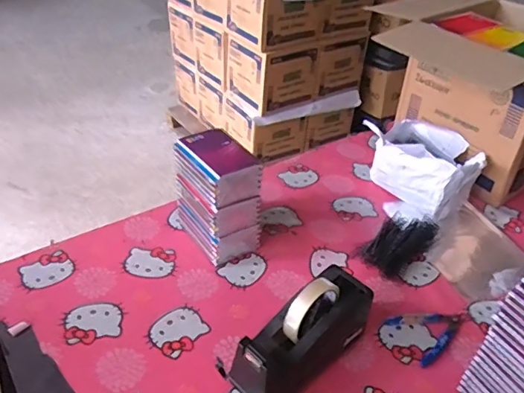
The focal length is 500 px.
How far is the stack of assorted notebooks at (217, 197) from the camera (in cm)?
82.8
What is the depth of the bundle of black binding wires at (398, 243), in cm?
85.3
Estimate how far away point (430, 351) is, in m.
0.716
